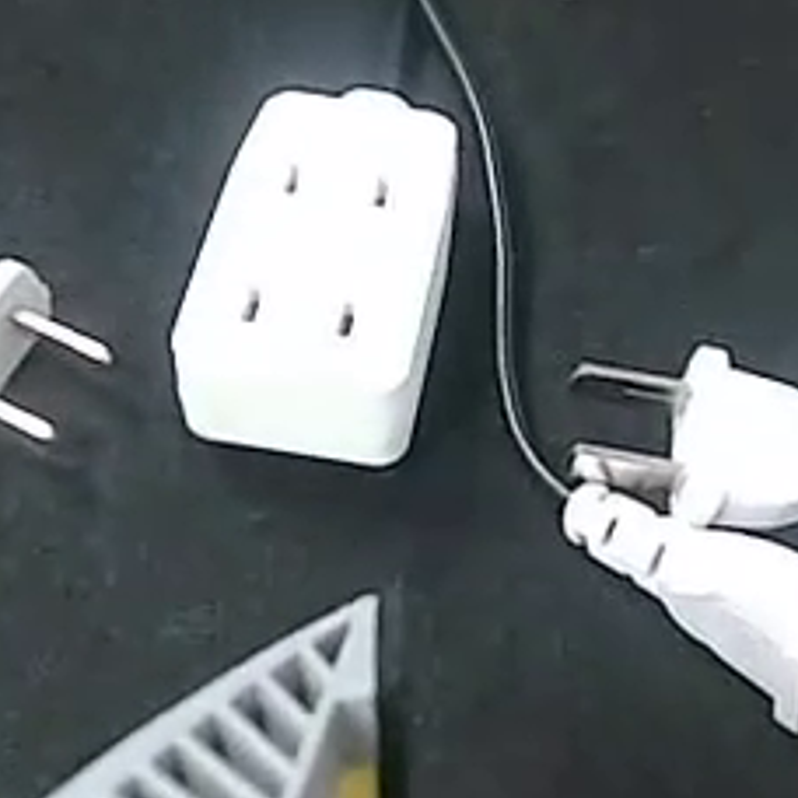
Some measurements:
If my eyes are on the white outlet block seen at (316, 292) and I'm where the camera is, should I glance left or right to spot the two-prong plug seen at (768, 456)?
right
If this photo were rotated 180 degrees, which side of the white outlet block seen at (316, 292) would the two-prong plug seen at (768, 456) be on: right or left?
left
